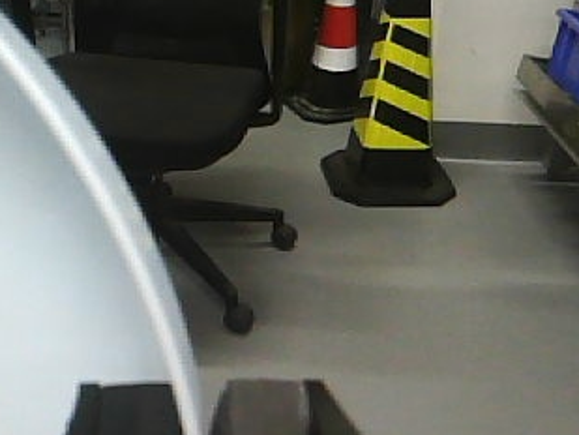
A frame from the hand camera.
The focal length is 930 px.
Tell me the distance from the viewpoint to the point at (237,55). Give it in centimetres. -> 201.2
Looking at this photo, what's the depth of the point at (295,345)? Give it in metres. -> 1.890
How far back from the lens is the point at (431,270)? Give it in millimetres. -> 2175
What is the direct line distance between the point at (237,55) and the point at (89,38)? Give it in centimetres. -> 34.0
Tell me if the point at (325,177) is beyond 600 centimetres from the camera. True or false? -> false
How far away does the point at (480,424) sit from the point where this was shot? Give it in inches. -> 67.7
